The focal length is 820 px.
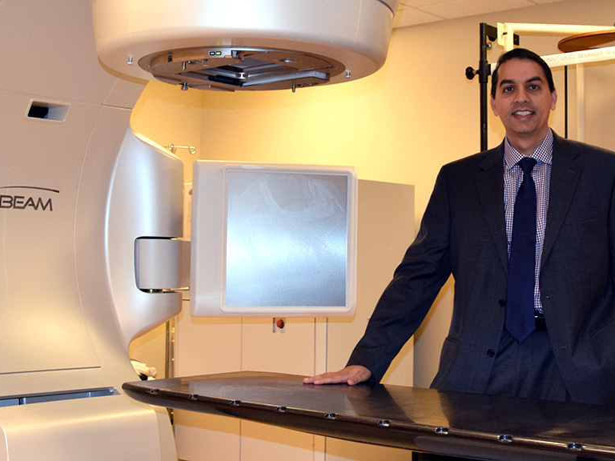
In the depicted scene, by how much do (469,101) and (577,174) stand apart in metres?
3.07

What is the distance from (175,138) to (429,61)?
1966 mm

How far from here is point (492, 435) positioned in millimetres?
1105

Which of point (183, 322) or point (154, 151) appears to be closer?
point (154, 151)

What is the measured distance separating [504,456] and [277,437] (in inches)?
126

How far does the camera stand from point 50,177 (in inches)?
64.4

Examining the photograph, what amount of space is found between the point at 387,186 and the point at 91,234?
9.76 ft

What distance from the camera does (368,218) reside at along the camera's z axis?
4.36 metres

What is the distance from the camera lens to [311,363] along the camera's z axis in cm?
416

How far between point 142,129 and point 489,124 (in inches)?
91.6

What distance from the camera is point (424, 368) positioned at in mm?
4822

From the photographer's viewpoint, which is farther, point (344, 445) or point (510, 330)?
point (344, 445)

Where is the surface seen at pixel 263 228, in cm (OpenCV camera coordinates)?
(-9, 0, 174)

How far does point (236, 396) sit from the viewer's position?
1.47m

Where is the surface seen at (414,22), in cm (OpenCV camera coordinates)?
(66, -128, 505)

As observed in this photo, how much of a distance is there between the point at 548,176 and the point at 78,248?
3.45 ft

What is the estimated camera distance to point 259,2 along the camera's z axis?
3.89ft

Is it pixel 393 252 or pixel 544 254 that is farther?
pixel 393 252

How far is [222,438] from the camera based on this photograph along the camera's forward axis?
14.7ft

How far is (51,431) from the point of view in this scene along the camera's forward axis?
1502 millimetres

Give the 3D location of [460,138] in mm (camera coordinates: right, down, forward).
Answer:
(902, -547, 4843)
